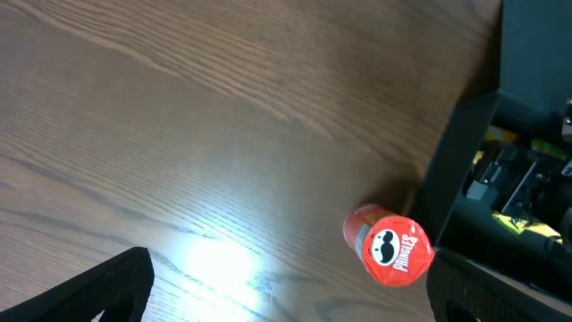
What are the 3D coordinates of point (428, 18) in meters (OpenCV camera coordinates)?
(0.189, -0.193, 0.388)

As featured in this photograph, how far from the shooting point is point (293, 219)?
1.279 feet

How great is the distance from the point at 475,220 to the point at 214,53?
1.363ft

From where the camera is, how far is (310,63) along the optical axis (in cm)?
38.9

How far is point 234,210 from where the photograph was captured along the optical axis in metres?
0.390

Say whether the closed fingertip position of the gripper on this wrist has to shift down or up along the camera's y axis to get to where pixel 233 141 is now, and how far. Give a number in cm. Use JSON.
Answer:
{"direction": "up", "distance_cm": 6.0}

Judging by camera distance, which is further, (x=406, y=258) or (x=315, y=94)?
(x=315, y=94)

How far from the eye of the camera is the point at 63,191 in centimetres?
39.0

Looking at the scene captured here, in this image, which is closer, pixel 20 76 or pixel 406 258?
pixel 406 258

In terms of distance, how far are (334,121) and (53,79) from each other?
1.263 feet

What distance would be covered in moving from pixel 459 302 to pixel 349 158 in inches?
12.43

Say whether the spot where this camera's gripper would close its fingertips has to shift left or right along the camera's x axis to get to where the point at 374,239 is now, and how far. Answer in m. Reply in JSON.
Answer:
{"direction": "right", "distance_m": 0.087}

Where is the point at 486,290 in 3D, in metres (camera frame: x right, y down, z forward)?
(0.047, 0.030, 0.068)

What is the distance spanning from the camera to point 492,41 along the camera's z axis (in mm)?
388

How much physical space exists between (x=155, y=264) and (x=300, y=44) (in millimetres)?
355

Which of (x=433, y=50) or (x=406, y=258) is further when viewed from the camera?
(x=433, y=50)

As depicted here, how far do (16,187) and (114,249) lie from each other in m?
0.158

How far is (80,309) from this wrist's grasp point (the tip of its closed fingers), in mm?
55

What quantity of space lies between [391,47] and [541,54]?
0.182 meters

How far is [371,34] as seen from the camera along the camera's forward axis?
38.8 centimetres

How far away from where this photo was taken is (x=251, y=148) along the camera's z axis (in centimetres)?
38.9

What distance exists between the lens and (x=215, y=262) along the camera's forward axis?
39.0 cm

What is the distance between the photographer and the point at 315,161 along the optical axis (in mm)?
389

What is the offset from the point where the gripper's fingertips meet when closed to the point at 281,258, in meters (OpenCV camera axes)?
(-0.009, 0.096, 0.295)

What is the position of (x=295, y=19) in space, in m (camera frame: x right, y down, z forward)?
(0.010, -0.191, 0.388)
